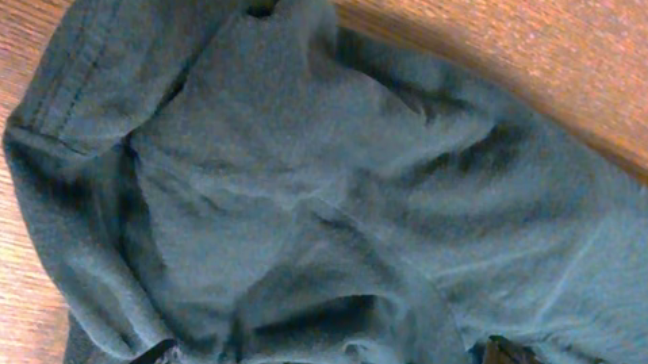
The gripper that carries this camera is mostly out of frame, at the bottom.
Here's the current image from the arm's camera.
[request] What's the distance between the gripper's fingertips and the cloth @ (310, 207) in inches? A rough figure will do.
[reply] It's 4 in.
